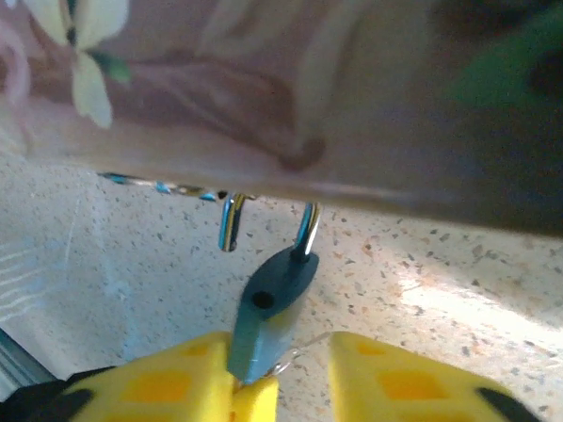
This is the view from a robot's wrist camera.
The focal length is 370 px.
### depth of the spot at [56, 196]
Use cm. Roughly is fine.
Its depth is about 25 centimetres.

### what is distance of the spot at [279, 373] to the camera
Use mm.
Close to 163 millimetres.

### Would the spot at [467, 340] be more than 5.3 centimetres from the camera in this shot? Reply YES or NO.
YES

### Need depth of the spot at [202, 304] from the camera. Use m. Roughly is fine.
0.18 metres.

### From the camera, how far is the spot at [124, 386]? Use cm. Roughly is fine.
The spot at [124, 386] sits about 7 centimetres away.

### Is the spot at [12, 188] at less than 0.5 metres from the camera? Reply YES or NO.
YES

